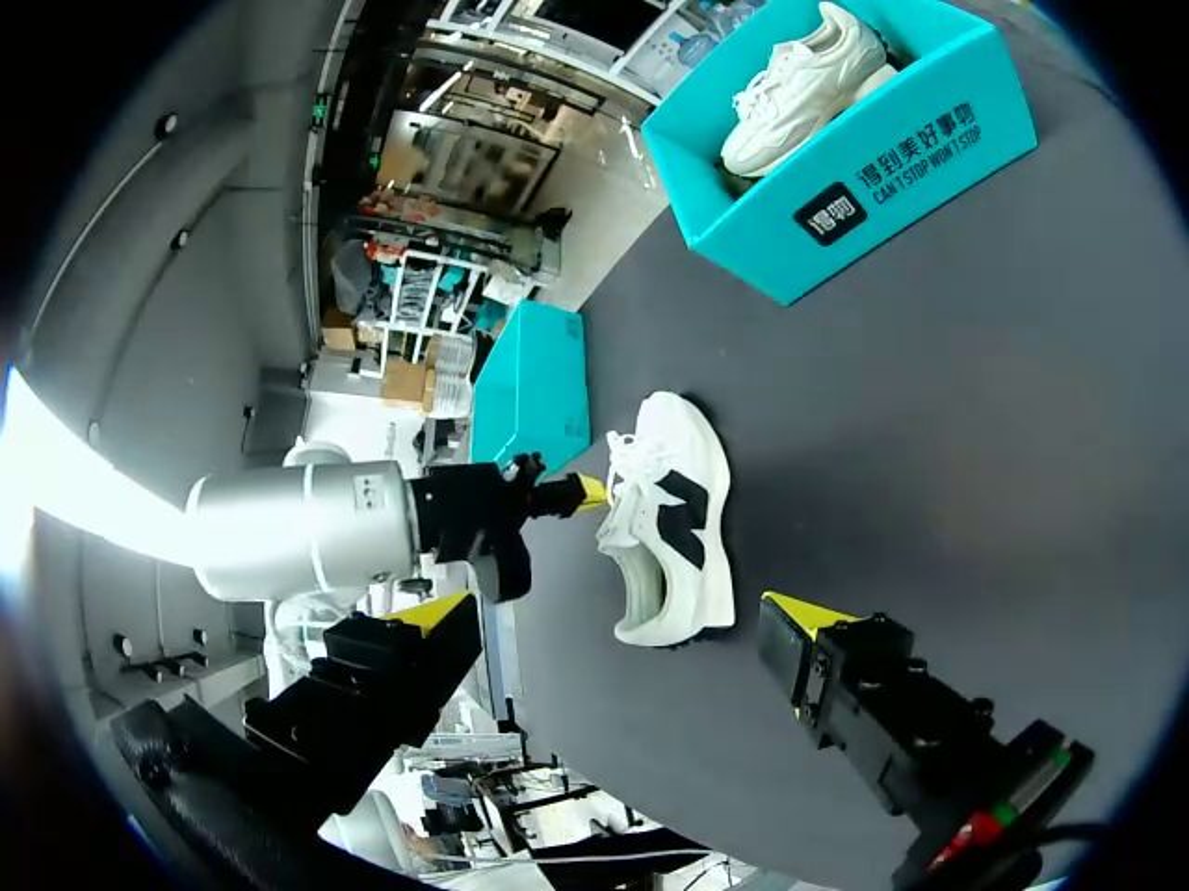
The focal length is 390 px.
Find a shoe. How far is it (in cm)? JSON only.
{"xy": [671, 474], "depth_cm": 41.3}
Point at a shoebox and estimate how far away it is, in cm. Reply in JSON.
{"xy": [770, 245], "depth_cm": 28.4}
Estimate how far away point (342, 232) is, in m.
2.223
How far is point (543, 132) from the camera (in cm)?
376.4
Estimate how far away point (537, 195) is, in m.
4.384
